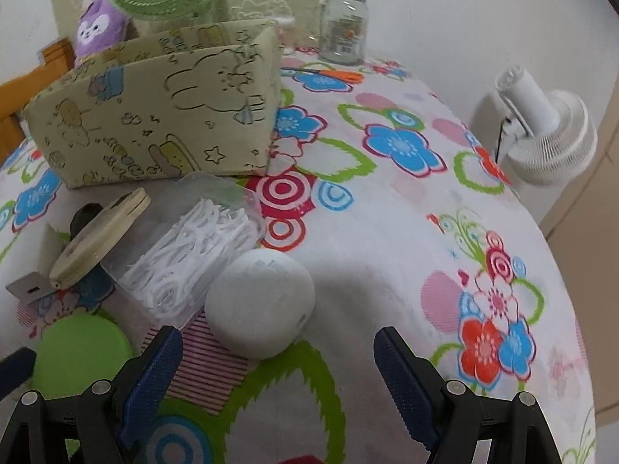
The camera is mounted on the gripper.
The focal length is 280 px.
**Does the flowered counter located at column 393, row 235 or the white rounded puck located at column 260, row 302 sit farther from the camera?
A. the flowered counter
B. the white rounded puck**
A

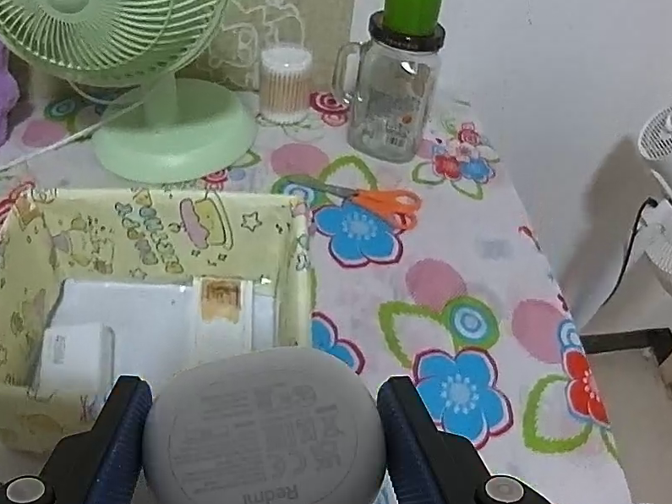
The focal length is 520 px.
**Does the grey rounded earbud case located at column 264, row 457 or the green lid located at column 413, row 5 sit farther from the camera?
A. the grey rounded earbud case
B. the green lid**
B

